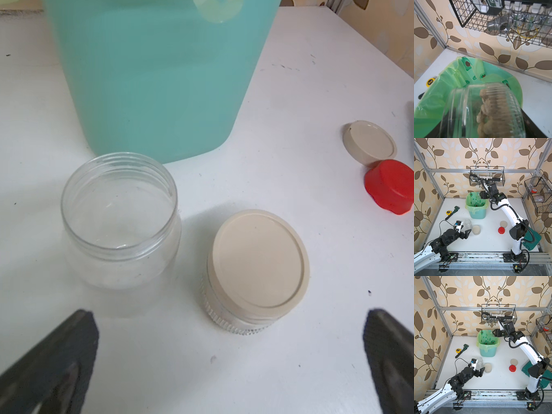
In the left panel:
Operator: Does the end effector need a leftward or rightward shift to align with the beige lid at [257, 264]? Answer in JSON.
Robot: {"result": "right"}
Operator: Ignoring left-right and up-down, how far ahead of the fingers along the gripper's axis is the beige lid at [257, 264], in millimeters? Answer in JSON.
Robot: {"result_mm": 94}
